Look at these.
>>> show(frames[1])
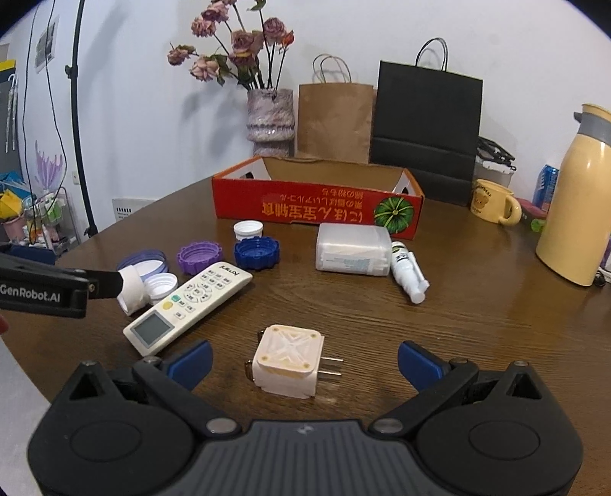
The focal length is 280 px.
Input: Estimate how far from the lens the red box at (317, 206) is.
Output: Approx. 40.5 centimetres.
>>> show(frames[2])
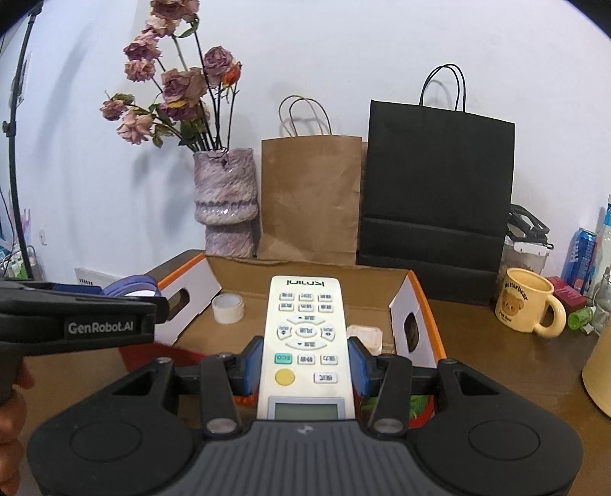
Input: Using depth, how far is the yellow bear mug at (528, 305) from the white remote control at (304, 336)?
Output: Approx. 39.0 centimetres.
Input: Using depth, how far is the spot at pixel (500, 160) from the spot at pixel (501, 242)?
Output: Approx. 13.5 centimetres.
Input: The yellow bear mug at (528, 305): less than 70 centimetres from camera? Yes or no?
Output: Yes.
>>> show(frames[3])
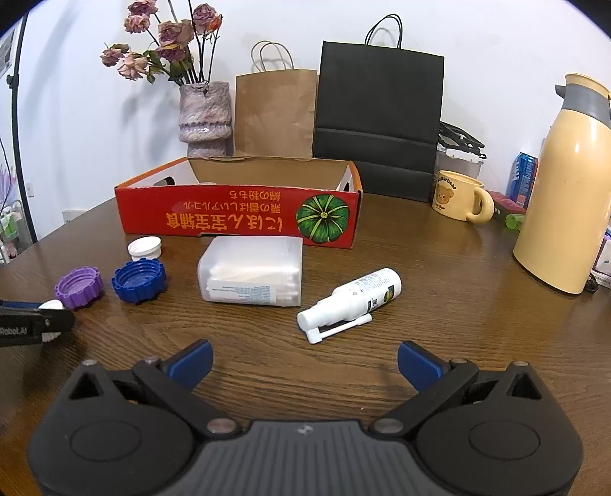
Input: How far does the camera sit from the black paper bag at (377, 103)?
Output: Approx. 46.7 centimetres.
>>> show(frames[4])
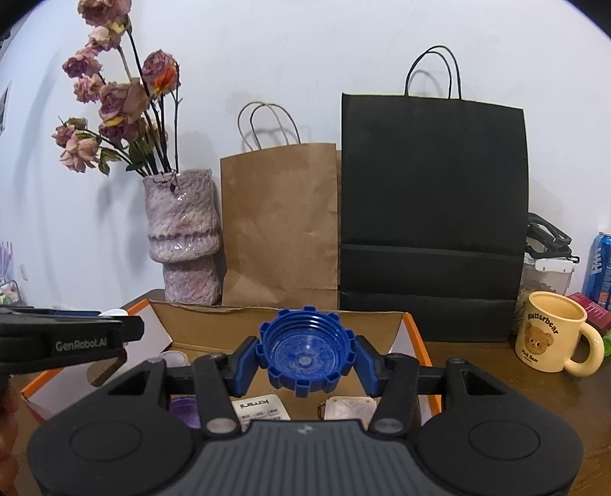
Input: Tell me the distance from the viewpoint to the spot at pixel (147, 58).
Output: Approx. 25.4 centimetres.
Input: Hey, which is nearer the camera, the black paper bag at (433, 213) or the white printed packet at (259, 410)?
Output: The white printed packet.
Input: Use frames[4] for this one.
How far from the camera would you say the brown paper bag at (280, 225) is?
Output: Approx. 41.0 centimetres.
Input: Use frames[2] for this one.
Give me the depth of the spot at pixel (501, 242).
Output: Approx. 38.7 centimetres.
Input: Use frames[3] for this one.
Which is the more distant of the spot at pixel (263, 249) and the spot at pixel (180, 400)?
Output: The spot at pixel (263, 249).
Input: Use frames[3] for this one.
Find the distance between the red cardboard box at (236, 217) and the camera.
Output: Approx. 31.8 centimetres.
